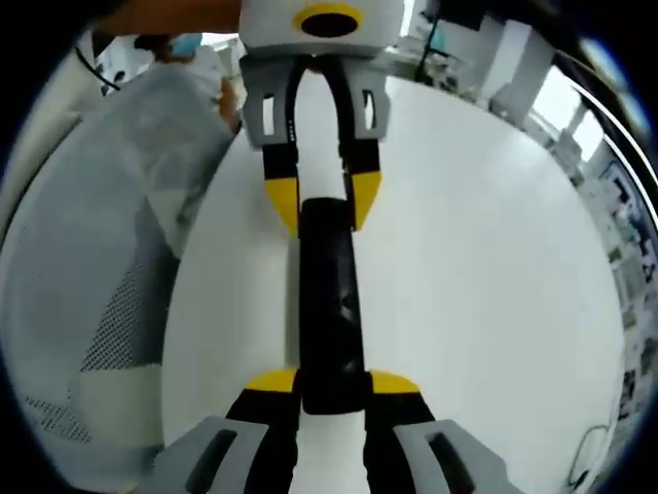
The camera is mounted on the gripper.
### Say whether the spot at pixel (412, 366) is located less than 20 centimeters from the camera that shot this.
Yes.

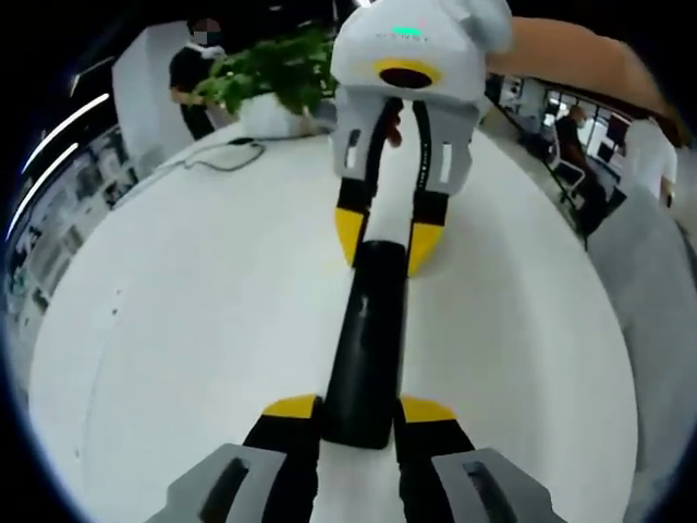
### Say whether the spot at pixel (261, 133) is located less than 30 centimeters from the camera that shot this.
No.

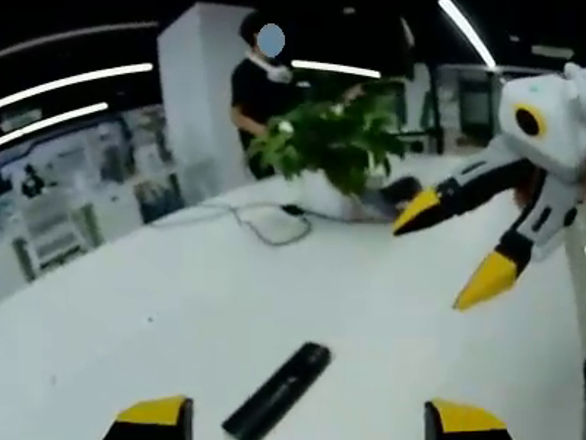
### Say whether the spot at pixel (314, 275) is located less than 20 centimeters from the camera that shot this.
No.

